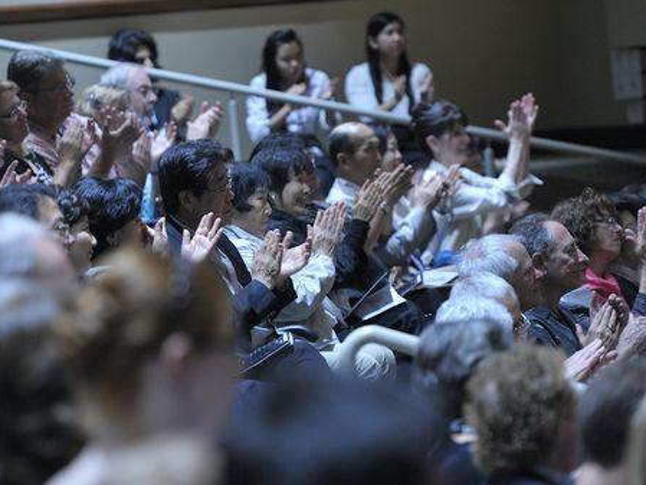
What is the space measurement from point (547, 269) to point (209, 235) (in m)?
1.38

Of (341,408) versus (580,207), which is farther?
(580,207)

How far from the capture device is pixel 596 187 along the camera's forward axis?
16.2 metres

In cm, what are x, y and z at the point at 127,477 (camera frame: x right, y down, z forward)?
(-24, 29, 386)

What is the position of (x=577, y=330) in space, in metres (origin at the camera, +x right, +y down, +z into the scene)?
(0.77, 0.27, 9.47)

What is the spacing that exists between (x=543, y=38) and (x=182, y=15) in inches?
137

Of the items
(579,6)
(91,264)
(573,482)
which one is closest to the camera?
(573,482)

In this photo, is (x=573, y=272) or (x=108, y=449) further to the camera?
(x=573, y=272)

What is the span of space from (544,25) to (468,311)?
11.6 metres

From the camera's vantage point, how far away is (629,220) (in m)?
12.0

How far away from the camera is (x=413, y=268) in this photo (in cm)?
1218

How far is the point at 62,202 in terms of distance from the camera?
8492 mm

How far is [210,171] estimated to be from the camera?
9.48 meters

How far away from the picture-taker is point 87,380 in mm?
4007

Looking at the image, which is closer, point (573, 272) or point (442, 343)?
point (442, 343)

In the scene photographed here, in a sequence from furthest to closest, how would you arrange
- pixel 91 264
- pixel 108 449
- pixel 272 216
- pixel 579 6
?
pixel 579 6 > pixel 272 216 > pixel 91 264 > pixel 108 449

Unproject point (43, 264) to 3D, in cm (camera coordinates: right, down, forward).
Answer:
(-46, 4, 513)

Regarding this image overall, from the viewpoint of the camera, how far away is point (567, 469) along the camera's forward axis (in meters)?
5.49

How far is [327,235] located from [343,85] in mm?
7421

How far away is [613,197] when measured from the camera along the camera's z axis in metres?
12.1

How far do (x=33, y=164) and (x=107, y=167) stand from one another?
1.78 ft

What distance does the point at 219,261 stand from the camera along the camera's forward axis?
30.0 ft

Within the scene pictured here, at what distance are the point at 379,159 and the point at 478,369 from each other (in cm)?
699
